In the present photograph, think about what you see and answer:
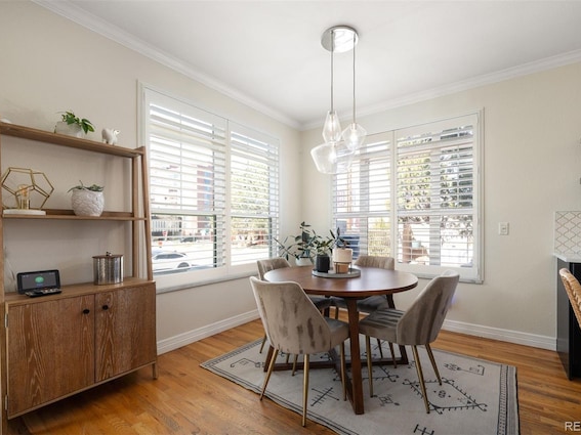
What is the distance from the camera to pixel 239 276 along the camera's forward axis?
356 cm

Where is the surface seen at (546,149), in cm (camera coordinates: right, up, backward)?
(241, 63, -274)

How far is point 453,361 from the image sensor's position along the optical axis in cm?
248

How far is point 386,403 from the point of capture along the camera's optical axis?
193 cm

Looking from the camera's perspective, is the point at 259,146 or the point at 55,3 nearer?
the point at 55,3

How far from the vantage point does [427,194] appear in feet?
11.1

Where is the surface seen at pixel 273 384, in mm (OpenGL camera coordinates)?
(-124, -1221, -2218)

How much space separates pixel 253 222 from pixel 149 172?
142 centimetres

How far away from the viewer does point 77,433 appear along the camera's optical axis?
175 centimetres

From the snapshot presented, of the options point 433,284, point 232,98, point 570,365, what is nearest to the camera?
point 433,284

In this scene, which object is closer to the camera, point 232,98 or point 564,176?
point 564,176

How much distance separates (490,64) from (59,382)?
4219mm

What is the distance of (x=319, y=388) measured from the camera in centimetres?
215

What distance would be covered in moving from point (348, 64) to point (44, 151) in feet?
8.43

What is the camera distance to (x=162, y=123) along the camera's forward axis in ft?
9.31

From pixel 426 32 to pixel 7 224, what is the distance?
325 centimetres

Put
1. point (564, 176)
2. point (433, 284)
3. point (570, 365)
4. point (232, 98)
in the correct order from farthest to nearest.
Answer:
point (232, 98), point (564, 176), point (570, 365), point (433, 284)

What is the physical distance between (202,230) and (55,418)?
1748 mm

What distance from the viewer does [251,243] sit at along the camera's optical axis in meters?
3.79

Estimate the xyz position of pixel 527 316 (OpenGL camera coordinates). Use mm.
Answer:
(2286, -960, -2823)

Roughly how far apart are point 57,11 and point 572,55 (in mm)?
4185

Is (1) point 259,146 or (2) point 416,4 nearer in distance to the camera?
(2) point 416,4

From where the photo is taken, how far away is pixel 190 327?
304 cm
